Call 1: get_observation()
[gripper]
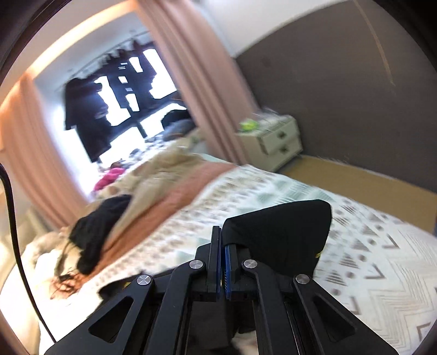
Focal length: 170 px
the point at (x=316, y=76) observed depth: 0.85 m.
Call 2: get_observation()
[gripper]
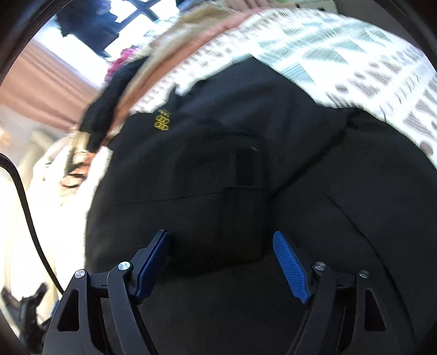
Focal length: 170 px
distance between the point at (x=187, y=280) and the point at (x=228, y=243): 0.05 m.
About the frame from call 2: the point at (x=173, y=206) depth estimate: 0.13 m.
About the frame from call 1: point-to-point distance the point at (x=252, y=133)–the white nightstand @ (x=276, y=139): 0.20 m.
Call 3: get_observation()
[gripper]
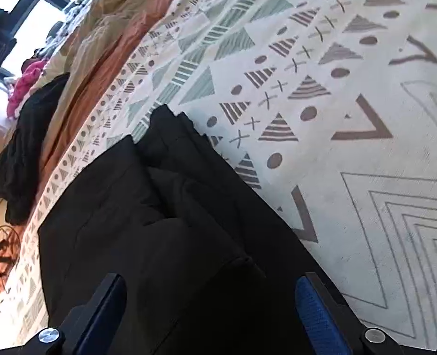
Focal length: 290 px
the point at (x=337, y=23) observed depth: 0.24 m.
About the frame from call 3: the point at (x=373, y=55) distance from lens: 0.20 m.
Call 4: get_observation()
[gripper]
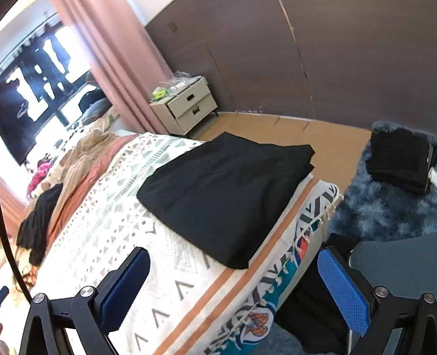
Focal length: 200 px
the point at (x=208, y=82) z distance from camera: 1.62 m.
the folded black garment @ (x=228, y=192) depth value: 0.39 m.
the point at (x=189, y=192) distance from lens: 0.44 m.
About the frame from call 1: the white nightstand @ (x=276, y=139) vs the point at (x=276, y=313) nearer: The point at (x=276, y=313).
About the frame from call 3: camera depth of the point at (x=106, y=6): 0.95 m.
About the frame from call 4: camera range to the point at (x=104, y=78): 1.34 m.
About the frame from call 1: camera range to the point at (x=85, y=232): 0.80 m.
